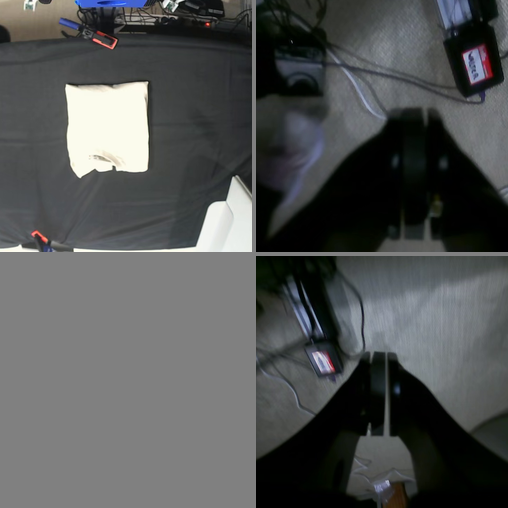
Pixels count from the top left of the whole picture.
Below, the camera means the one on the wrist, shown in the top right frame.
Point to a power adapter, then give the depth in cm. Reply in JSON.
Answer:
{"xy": [476, 64], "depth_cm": 59.0}

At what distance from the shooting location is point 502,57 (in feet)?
2.14

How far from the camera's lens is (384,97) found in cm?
67.8

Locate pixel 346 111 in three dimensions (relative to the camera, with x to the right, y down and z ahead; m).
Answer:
(-0.073, -0.030, 0.664)

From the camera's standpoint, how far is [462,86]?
2.009 feet

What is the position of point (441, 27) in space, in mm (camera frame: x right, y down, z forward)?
(116, -189, 599)

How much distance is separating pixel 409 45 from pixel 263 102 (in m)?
0.30

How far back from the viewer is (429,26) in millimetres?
611

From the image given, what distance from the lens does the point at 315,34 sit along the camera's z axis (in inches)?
23.25

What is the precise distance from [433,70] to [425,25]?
0.10m

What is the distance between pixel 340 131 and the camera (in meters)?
0.69

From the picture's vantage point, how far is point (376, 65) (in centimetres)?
64.2

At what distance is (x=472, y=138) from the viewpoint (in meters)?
0.75

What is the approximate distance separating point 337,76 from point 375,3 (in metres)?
0.15

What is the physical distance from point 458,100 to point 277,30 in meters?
0.40
